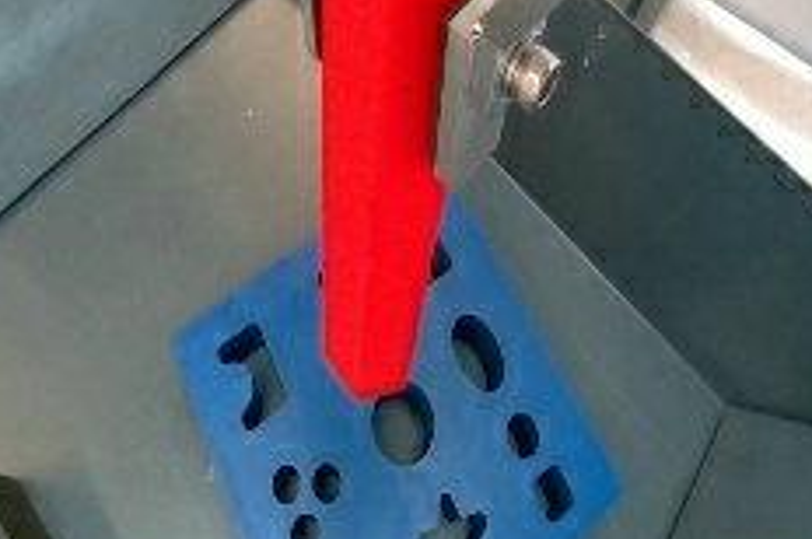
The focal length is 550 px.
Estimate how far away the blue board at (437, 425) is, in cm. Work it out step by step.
Actual size: about 23.5 cm
Edges: (229, 500), (562, 381)
Apparent size = sqrt((562 - 229)^2 + (500 - 381)^2) = 354 px
Depth = focal length * actual size / apparent size = 550 * 23.5 / 354 = 36.5 cm
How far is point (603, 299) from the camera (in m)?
0.464
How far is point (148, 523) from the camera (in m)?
0.389
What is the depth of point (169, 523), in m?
0.389
